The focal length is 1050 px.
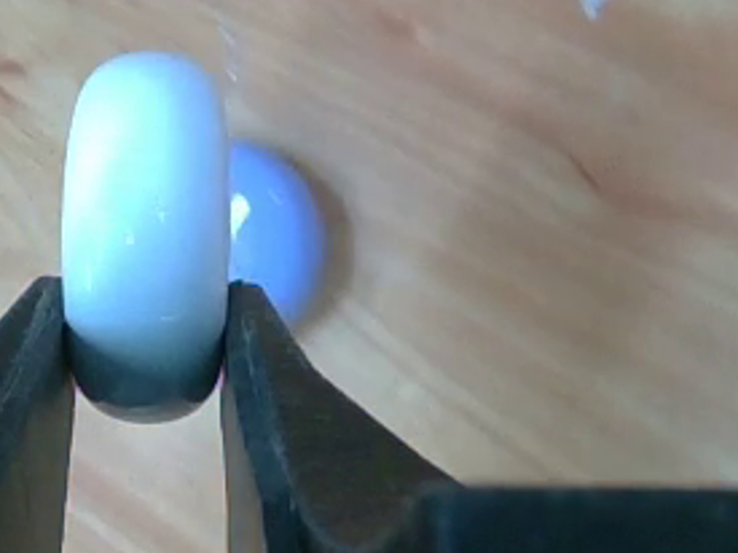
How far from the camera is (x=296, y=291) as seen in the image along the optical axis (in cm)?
23.4

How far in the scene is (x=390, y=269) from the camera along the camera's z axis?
9.66 inches

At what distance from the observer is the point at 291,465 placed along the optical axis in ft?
0.28

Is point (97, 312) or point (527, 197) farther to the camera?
point (527, 197)

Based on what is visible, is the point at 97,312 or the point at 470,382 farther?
the point at 470,382

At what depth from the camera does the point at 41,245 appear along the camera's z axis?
267mm

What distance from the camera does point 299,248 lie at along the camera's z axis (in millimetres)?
232

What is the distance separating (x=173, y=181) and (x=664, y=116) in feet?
0.46

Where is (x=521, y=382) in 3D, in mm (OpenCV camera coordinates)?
(32, 22, 239)

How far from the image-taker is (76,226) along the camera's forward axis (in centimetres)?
12.3

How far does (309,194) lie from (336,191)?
1.0 centimetres

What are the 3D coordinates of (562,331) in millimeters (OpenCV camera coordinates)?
(41, 11, 237)

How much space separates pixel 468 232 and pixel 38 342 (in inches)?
5.53

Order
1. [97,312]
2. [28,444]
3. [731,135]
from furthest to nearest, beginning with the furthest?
[731,135] > [97,312] > [28,444]

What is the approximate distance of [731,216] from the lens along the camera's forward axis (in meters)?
0.23

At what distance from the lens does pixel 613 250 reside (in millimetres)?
235

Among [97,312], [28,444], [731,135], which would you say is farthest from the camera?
[731,135]

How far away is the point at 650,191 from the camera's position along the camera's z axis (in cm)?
23.3

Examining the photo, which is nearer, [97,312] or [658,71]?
[97,312]

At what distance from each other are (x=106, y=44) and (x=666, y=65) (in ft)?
0.45

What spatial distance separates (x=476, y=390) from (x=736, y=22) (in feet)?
0.31

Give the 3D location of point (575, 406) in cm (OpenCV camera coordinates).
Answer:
(4.3, 2.7, 23.6)
